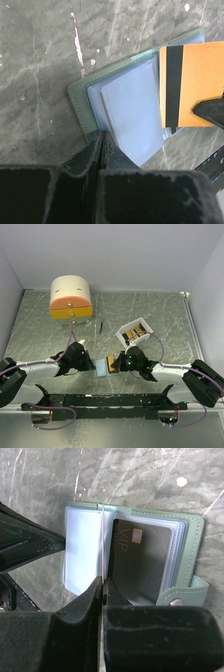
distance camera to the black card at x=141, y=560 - 14.9cm.
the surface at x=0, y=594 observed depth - 39.4cm.
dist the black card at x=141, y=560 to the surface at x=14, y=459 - 28.5cm.
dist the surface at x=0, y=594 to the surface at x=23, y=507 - 21.3cm.
